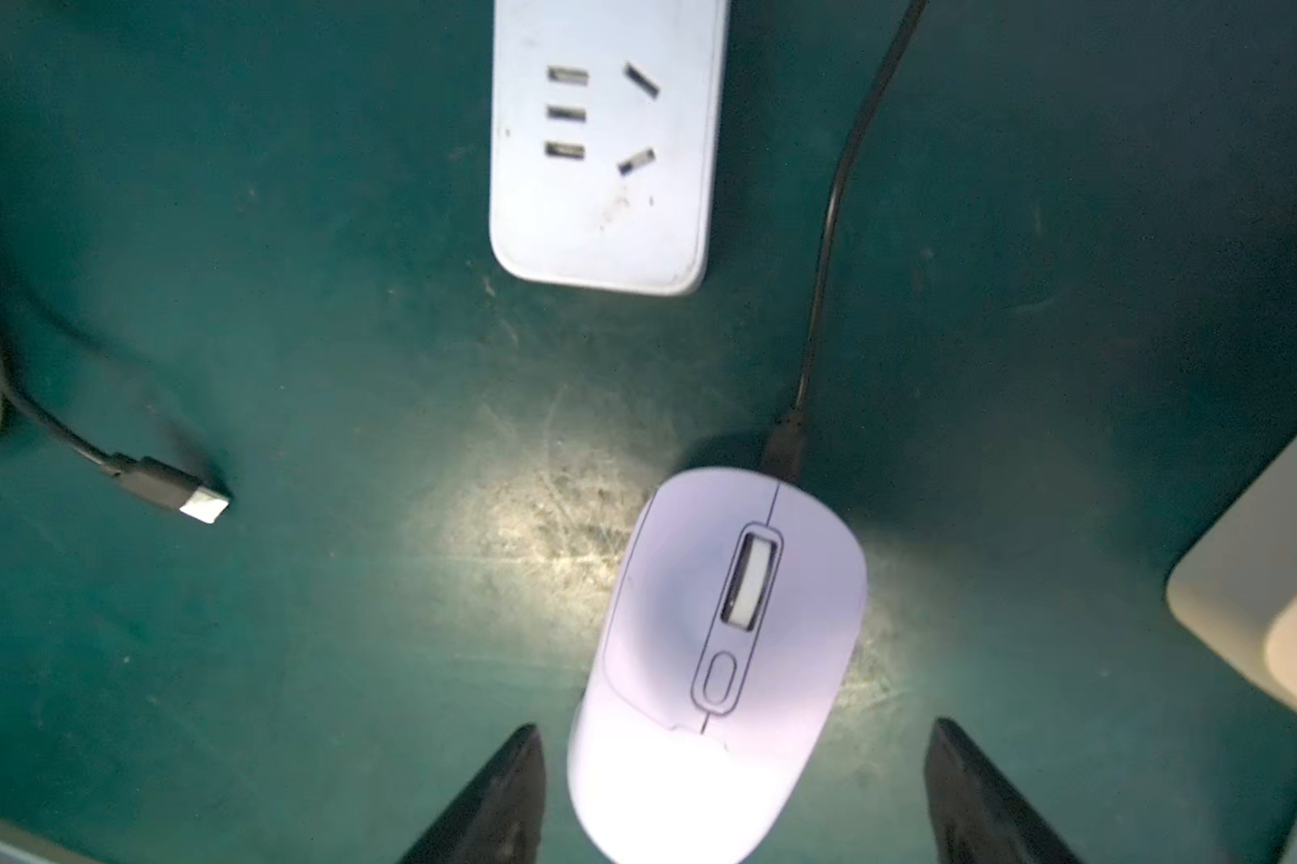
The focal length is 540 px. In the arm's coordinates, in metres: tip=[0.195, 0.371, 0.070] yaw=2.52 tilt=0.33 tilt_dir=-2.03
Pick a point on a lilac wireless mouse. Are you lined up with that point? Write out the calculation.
Lilac wireless mouse: pixel (724, 671)
Where the gripper would land: (752, 723)
Gap right in the image ~ -0.005 m
Gap up in the image ~ 0.011 m
Image right, in the arm's axes = (cos(yaw), sin(yaw)) = (cos(2.52), sin(2.52)) = (-0.813, 0.582)
Image up, in the arm's axes = (-sin(yaw), cos(yaw)) = (-0.582, -0.813)
Move = gap right * image right + gap up * image up = -0.005 * (-0.813, 0.582) + 0.011 * (-0.582, -0.813) = (-0.002, -0.012) m
Goal = tip + move = (0.195, 0.371) + (-0.002, -0.012) = (0.193, 0.359) m
Distance to move = sqrt((-0.002)**2 + (-0.012)**2) = 0.012 m
Lined up (within 0.02 m)? 0.012 < 0.02, so yes
